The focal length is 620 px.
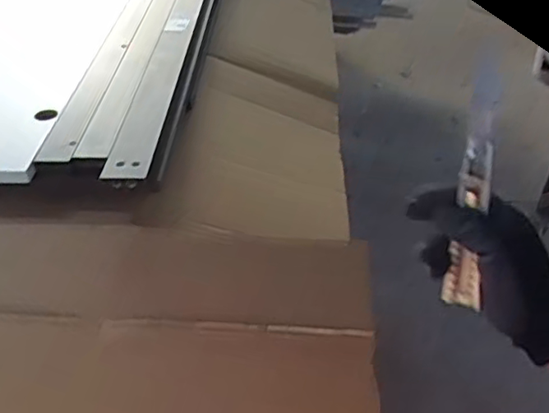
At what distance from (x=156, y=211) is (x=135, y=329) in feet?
0.688

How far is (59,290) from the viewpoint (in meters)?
0.690

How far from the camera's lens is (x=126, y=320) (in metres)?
0.678

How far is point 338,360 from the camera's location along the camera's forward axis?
0.723m

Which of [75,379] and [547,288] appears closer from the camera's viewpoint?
[547,288]

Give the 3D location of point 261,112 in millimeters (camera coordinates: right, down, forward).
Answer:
(-24, -177, 1159)

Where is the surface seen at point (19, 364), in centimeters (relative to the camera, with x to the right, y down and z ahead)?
(-28.0, 17.3, 67.8)

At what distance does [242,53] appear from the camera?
1.230 metres

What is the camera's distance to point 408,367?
1655mm

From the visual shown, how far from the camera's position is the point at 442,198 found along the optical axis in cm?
52.5

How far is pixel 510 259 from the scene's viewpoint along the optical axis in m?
0.467

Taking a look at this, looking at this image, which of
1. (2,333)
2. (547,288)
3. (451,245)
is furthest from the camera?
(2,333)

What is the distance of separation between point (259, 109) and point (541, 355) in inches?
31.01

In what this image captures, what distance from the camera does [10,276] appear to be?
68.5 centimetres

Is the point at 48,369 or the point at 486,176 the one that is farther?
the point at 48,369

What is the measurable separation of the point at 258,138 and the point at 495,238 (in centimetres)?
75.8

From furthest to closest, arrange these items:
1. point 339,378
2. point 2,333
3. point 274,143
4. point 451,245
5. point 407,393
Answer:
1. point 407,393
2. point 274,143
3. point 339,378
4. point 2,333
5. point 451,245

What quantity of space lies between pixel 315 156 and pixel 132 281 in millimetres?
665

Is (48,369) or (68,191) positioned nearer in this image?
(48,369)

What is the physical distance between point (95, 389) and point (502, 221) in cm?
48.1

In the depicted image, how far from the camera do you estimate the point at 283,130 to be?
1194 mm

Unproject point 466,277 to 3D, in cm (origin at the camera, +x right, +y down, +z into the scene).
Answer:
(16.2, 6.0, 52.3)

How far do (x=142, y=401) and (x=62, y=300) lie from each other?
14.9 cm
